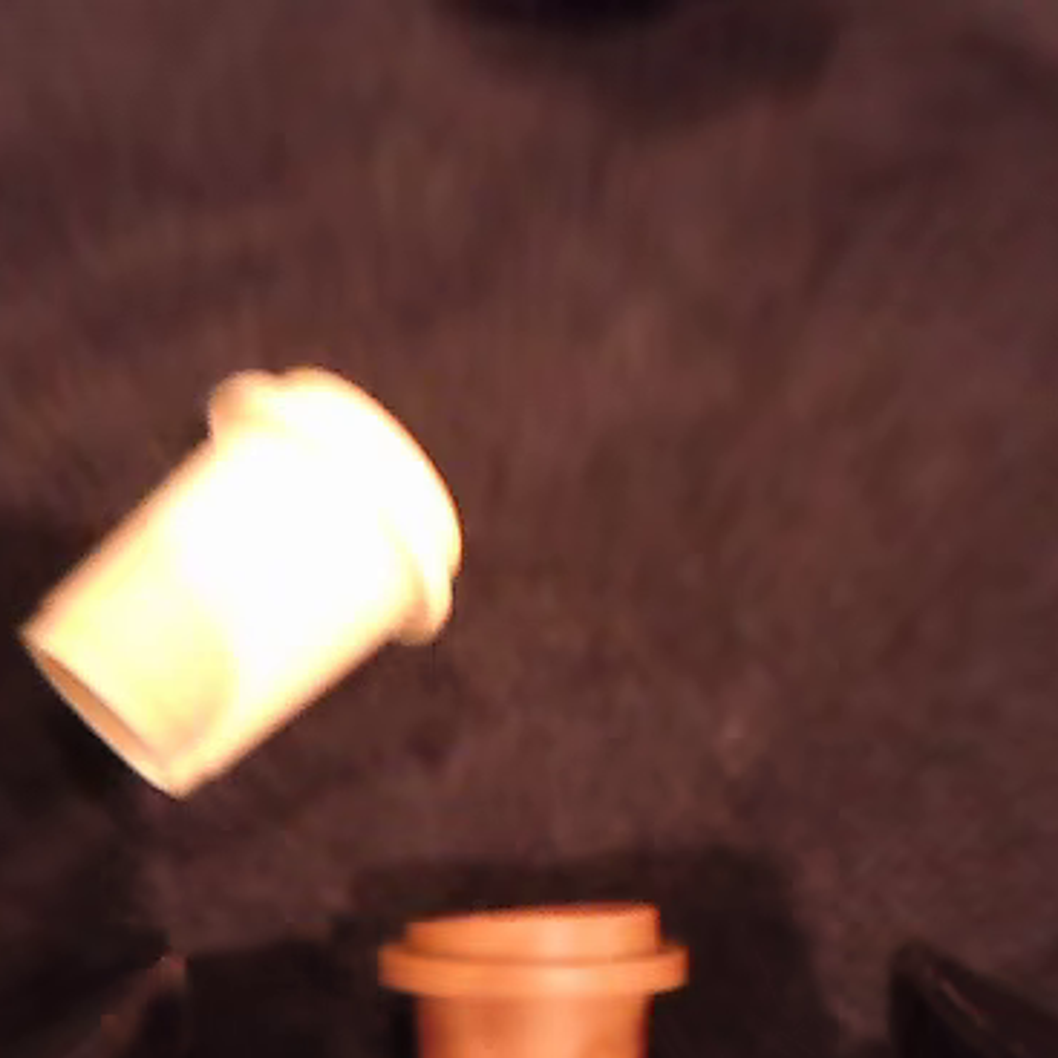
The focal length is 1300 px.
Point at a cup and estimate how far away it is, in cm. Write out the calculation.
Position in the image: (301, 546)
Endpoints: (102, 736), (406, 432)
Apparent size = sqrt((406 - 102)^2 + (736 - 432)^2) = 430 px
Physical size ≈ 4.9 cm
Distance from the camera = focal length * physical size / apparent size = 1300 * 4.9 / 430 = 14.8 cm
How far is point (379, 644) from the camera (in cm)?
16.9
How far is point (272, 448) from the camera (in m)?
0.147
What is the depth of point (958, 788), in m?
0.175
